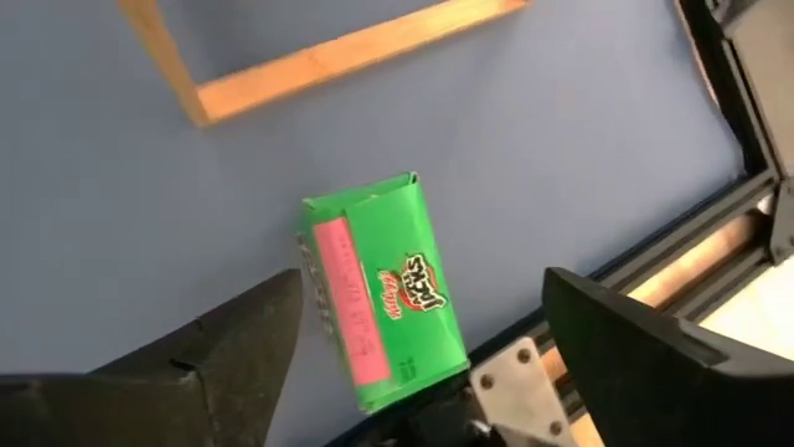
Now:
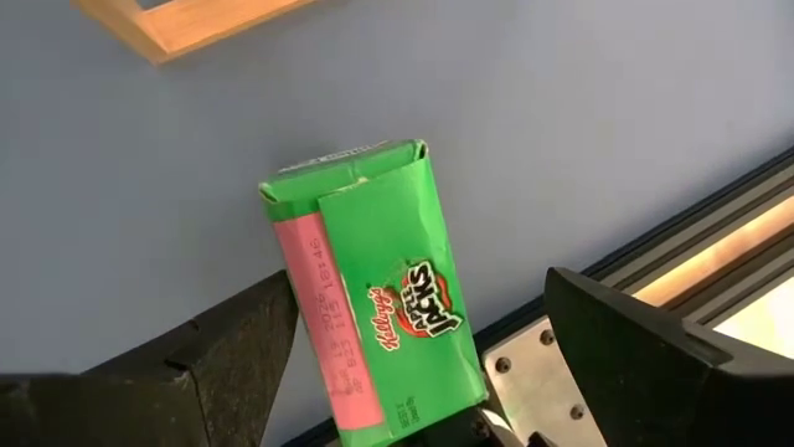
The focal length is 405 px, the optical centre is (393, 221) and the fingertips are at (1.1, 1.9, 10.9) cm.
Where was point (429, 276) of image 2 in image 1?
[422, 265]
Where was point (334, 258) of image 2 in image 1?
[355, 249]
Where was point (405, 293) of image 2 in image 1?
[405, 276]
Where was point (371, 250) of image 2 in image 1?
[381, 244]
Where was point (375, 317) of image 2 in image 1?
[384, 293]
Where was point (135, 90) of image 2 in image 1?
[185, 145]
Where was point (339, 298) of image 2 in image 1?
[358, 278]
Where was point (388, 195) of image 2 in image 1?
[392, 206]
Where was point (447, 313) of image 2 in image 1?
[435, 293]
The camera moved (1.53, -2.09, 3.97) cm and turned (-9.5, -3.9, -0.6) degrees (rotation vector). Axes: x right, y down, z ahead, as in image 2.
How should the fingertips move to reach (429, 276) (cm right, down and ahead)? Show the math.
Match in image 1: (422, 265)
Lens distortion: small
With the camera's turn undone = (422, 265) rotated by (9.5, 3.9, 0.6) degrees = (450, 198)
Disparity in y = 198 - 276 = -78 px
Pixels from centre = 198 - 221 = -23 px
Depth = (focal length · move down - pixels from centre · move ahead) / disparity = (405 · (-2.09) - (-23) · 3.97) / (-78) = (-846.45 - (-91.31)) / (-78) = -755.14 / (-78) = 9.7 cm
Right of the camera = (x - centre x) · depth / focal length = (429 - 393) · 9.7 / 405 = 0.9 cm
Down from the camera = (y - centre y) · depth / focal length = (276 - 221) · 9.7 / 405 = 1.3 cm
From the fingertips = (right, down, depth) - fingertips = (0.9, 1.3, 9.7) - (1.1, 1.9, 10.9) = (-0.2, -0.6, -1.2) cm
Would closing now pinch that exact spot? yes
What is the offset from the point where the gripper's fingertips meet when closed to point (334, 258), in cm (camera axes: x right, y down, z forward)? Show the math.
Match in image 1: (355, 249)
Lens distortion: small
With the camera's turn undone = (355, 249) rotated by (9.5, 3.9, 0.6) degrees = (383, 181)
Disparity in y = 181 - 258 = -77 px
Pixels from centre = 181 - 221 = -40 px
Depth = (focal length · move down - pixels from centre · move ahead) / disparity = (405 · (-2.09) - (-40) · 3.97) / (-77) = (-846.45 - (-158.8)) / (-77) = -687.65 / (-77) = 8.9 cm
Right of the camera = (x - centre x) · depth / focal length = (334 - 393) · 8.9 / 405 = -1.3 cm
Down from the camera = (y - centre y) · depth / focal length = (258 - 221) · 8.9 / 405 = 0.8 cm
From the fingertips = (right, down, depth) - fingertips = (-1.3, 0.8, 8.9) - (1.1, 1.9, 10.9) = (-2.4, -1.1, -2.0) cm
Would closing now pinch that exact spot? maybe
